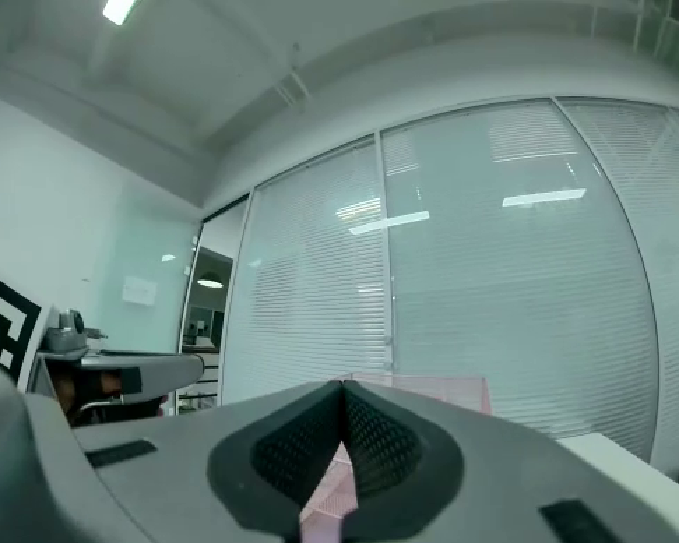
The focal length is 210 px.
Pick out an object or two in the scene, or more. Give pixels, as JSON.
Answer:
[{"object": "organizer", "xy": [437, 391]}]

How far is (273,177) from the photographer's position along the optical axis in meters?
1.520

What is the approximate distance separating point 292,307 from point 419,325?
2.090ft

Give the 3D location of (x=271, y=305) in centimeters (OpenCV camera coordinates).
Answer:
(-38.4, 18.8, 115.5)

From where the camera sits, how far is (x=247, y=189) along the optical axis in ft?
5.380

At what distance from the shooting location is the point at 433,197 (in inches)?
33.76

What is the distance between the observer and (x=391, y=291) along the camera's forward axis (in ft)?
2.732

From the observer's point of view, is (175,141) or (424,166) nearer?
(424,166)

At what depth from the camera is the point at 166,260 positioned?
1.692 m

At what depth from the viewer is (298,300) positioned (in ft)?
3.495

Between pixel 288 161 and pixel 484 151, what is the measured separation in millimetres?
1295

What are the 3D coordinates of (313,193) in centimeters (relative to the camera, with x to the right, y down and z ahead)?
(-16.2, -48.8, 126.9)

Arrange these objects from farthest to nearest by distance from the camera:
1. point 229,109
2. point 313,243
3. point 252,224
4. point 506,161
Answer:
point 229,109 > point 252,224 > point 313,243 > point 506,161

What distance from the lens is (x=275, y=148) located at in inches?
64.80

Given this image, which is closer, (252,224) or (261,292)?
(261,292)

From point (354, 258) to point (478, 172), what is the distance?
692mm

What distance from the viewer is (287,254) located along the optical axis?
1213mm

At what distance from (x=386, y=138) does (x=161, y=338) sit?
7.714 ft
